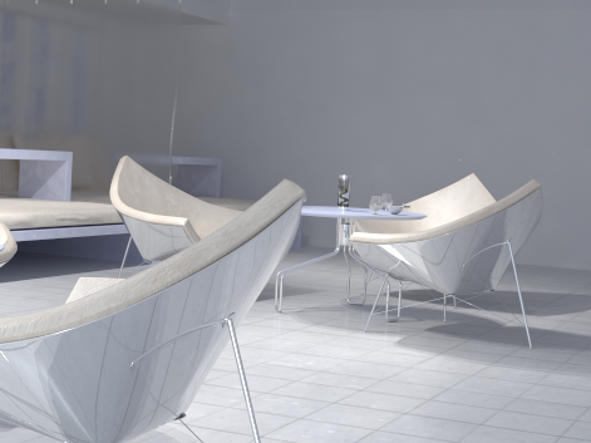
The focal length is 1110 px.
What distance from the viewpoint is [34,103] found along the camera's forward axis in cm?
823

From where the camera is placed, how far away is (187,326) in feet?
7.03

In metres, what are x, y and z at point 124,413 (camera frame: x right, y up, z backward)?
(-0.33, -0.37, -2.17)

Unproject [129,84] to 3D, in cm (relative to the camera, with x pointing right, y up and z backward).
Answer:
(-117, 97, -786)

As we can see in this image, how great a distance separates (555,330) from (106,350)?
3.91 m

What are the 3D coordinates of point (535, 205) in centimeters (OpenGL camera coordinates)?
(109, 7, -501)

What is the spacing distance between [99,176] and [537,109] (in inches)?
145

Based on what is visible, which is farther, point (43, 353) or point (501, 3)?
point (501, 3)

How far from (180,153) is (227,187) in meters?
0.61

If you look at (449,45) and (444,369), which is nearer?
(444,369)

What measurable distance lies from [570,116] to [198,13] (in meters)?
3.38

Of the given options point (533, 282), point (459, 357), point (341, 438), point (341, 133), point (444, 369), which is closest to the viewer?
point (341, 438)

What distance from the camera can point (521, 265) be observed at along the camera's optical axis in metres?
9.18

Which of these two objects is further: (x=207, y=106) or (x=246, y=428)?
(x=207, y=106)

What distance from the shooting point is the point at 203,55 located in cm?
1055

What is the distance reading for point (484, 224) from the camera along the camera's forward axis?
16.0 ft

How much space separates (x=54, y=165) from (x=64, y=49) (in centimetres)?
85

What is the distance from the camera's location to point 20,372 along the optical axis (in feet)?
6.61

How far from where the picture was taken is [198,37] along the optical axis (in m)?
10.6

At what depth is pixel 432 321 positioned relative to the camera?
223 inches

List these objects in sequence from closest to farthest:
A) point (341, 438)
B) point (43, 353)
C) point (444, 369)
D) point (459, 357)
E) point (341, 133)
point (43, 353) → point (341, 438) → point (444, 369) → point (459, 357) → point (341, 133)

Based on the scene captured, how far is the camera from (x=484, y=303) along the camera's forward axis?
654cm

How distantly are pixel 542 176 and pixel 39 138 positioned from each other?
4072 mm
